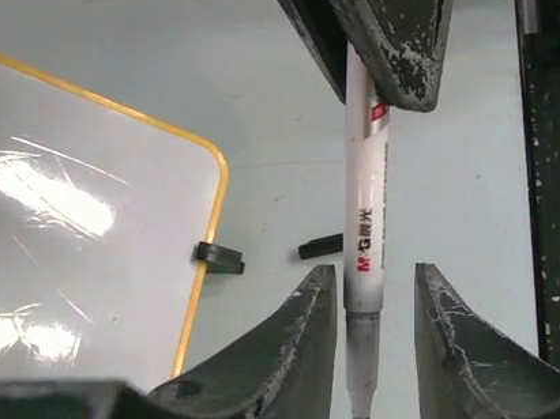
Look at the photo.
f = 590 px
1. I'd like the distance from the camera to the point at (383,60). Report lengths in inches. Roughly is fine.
5 inches
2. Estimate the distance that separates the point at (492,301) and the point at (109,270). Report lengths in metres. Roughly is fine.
0.25 metres
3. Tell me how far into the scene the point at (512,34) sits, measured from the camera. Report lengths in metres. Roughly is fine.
0.44 metres
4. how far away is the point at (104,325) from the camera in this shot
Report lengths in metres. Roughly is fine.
0.38 metres
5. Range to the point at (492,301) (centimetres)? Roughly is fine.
37 centimetres
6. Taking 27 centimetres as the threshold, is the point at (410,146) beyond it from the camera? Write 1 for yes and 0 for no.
1
